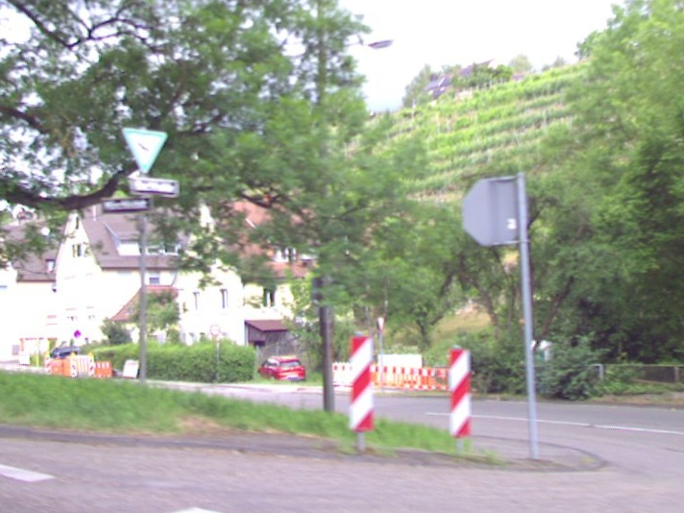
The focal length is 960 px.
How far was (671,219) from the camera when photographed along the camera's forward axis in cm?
2894

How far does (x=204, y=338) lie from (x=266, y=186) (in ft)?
133

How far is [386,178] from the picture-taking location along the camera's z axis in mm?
15330

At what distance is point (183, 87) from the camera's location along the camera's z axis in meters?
15.6

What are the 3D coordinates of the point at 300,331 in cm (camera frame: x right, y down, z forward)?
(-230, 396, 5172)

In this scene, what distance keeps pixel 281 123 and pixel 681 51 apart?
16063 mm

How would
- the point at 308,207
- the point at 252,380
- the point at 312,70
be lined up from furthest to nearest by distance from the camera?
the point at 252,380 > the point at 312,70 > the point at 308,207

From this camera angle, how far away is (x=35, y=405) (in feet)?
32.8

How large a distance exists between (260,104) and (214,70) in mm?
1315

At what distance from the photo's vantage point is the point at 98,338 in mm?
75938

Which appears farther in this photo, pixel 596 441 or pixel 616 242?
pixel 616 242

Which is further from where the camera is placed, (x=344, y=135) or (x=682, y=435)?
(x=682, y=435)

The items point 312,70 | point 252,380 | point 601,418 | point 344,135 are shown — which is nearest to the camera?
point 344,135

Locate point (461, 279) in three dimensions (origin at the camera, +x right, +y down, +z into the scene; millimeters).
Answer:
(3926, 723, 31916)

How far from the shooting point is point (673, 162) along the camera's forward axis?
88.4 feet

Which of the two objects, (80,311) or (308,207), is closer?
(308,207)

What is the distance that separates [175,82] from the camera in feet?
57.0

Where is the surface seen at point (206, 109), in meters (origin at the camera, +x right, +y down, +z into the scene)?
(-2.12, -2.22, 14.79)

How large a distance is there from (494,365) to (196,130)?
15415 mm

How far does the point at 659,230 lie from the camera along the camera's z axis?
29.8m

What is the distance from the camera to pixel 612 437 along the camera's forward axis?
1912 cm

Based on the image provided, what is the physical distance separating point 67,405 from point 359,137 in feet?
21.1

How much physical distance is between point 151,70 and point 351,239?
14.6 feet
